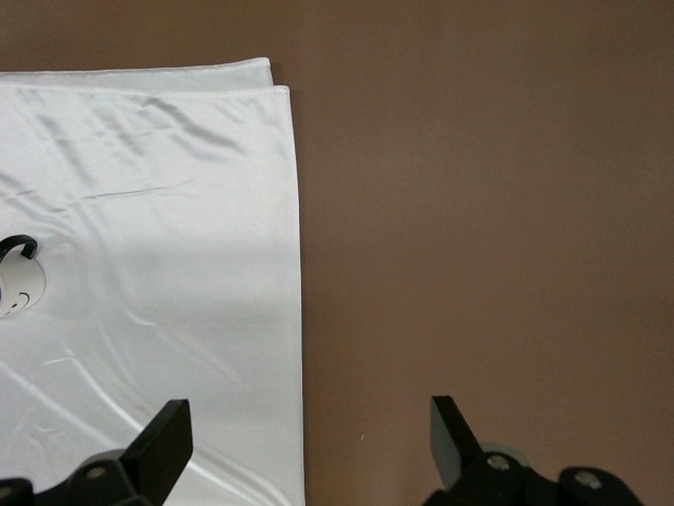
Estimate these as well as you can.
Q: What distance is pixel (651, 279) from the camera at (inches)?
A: Approx. 24.3 in
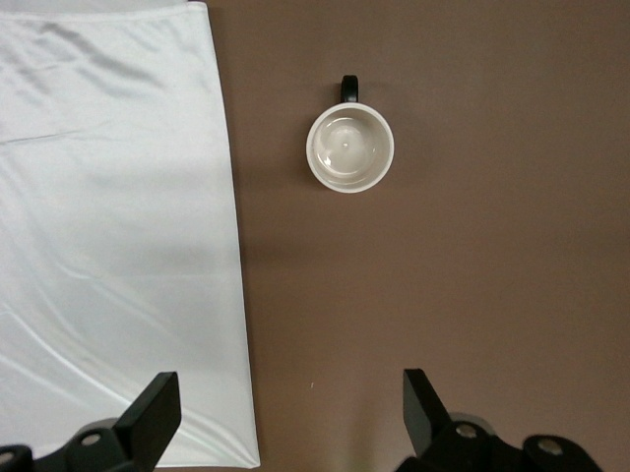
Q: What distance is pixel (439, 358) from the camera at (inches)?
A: Approx. 22.5 in
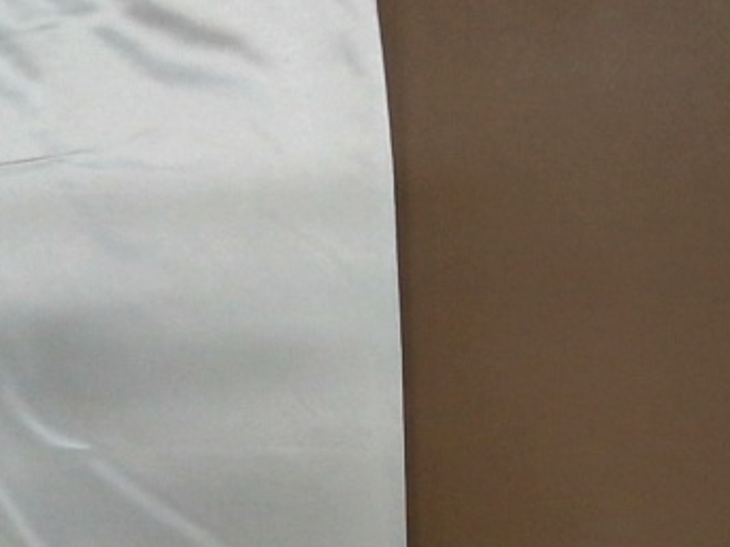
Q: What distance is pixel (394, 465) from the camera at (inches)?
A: Approx. 21.6 in
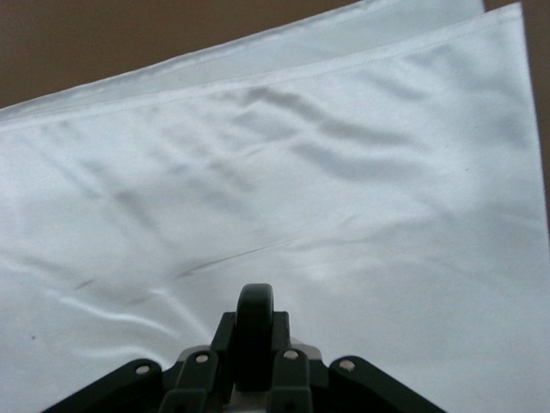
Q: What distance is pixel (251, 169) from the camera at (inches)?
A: Approx. 10.8 in
